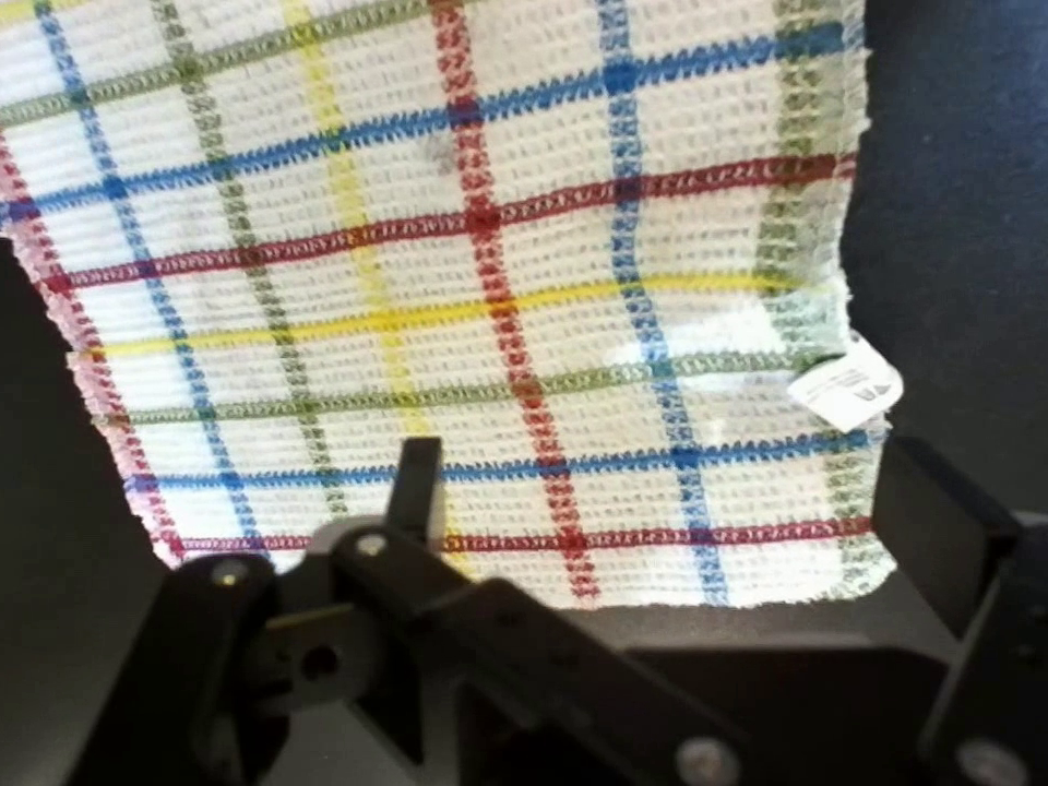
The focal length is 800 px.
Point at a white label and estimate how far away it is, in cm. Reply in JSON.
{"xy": [847, 384], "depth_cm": 21.7}
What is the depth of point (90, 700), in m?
0.41
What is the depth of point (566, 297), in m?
0.23
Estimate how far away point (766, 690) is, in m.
0.09
